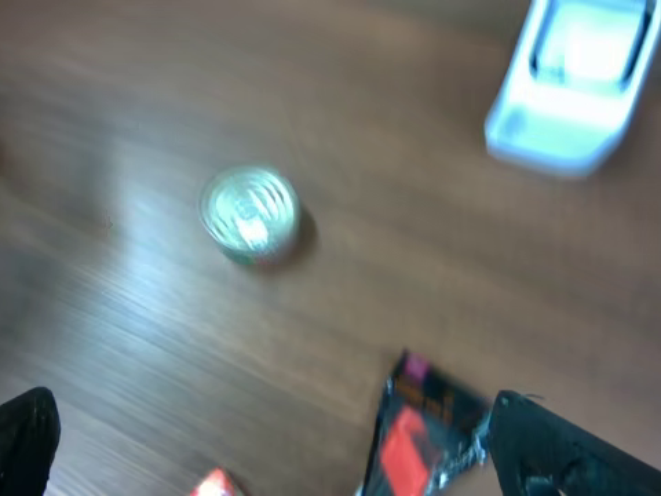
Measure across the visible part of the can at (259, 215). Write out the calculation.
Physical span: about 7.6 cm
Endpoints: (201, 215), (299, 215)
Span in the image = 299 - 201 = 98 px
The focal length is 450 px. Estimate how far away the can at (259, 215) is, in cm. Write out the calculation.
Distance = focal length * physical span / span in the image = 450 * 7.6 / 98 = 34.9 cm
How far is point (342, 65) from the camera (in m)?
0.435
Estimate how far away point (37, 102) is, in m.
0.447
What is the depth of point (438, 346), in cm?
32.9
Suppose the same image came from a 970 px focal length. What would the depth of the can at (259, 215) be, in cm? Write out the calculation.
Distance = focal length * physical span / span in the image = 970 * 7.6 / 98 = 75.2 cm
